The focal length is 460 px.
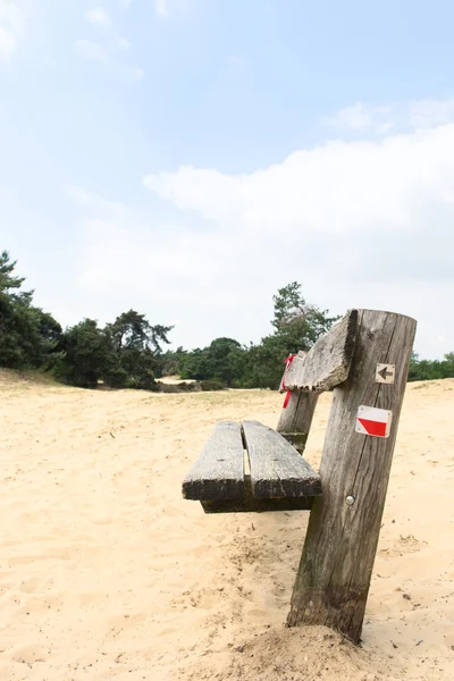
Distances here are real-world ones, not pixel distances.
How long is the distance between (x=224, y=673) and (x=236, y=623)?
1.57ft

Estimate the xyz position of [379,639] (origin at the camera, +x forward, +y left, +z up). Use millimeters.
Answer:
(1873, -619, -1212)

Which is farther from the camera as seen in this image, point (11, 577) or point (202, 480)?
point (11, 577)

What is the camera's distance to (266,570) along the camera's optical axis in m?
2.75

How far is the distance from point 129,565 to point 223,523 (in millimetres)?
873

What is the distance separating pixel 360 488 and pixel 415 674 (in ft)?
2.12

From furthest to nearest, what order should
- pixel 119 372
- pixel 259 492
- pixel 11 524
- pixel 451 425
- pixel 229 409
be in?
pixel 119 372, pixel 229 409, pixel 451 425, pixel 11 524, pixel 259 492

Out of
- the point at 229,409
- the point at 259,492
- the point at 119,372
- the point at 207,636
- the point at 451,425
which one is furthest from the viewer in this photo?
the point at 119,372

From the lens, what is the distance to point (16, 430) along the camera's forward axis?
654cm

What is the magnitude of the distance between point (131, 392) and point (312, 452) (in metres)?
7.48

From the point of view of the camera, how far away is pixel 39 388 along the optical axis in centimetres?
1177

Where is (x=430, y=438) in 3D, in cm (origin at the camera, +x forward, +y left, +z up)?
(506, -223, -107)

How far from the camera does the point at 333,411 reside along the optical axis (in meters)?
1.93

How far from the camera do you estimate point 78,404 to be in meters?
9.09

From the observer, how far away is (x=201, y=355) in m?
27.3

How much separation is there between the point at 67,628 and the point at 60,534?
1.12 meters

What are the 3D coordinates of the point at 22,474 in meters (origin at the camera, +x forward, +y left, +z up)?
(4.50, 1.99, -1.31)

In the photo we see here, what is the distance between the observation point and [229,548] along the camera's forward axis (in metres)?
3.02

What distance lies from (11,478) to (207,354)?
2298 centimetres

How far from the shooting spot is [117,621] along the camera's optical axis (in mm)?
2205

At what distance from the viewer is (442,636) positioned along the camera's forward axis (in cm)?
190

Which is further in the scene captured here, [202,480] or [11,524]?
[11,524]

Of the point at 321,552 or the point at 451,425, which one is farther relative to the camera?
the point at 451,425
